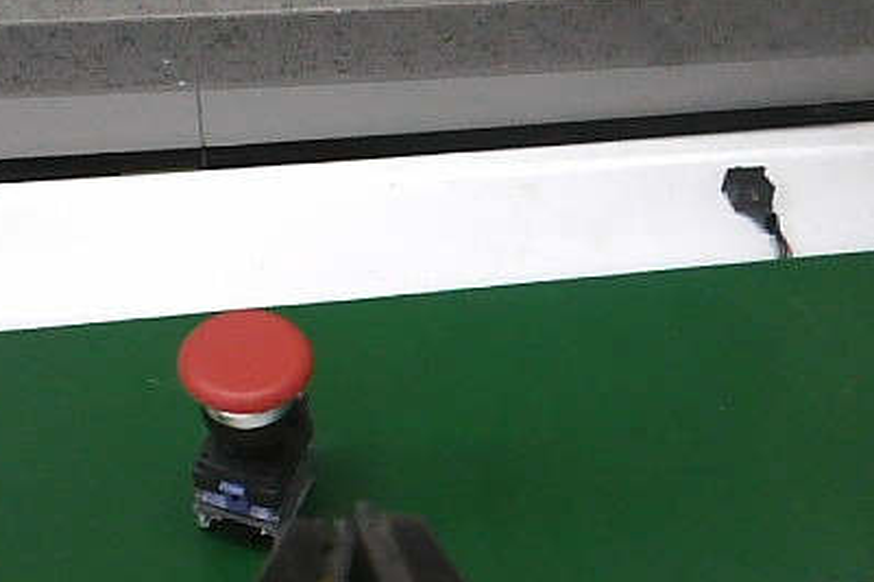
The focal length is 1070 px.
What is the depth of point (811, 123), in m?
0.625
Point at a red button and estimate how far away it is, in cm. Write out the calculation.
Pixel: (247, 360)
Opposite edges: (179, 361), (312, 361)
Span in the image = 312 - 179 = 133 px
Physical span: about 3.7 cm
Depth = focal length * physical span / span in the image = 1070 * 3.7 / 133 = 29.8 cm
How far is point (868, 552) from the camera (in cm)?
34.8
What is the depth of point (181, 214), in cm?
56.3
